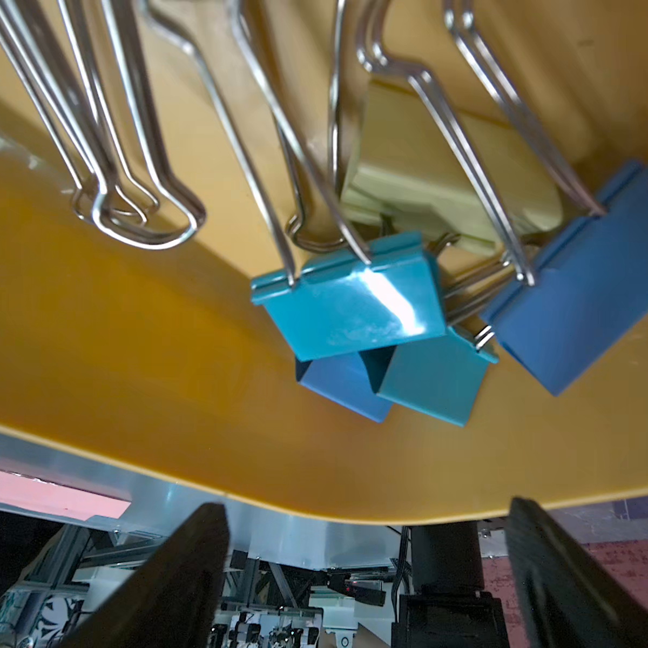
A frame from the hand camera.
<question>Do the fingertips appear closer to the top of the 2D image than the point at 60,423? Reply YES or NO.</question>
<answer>NO</answer>
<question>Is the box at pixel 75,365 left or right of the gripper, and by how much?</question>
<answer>left 86 mm</answer>
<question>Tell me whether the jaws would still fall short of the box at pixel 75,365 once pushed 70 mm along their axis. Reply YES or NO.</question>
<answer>NO</answer>
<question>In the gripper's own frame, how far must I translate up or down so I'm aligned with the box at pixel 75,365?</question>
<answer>up 28 mm</answer>
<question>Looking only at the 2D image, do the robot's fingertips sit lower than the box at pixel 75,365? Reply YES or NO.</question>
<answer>YES</answer>
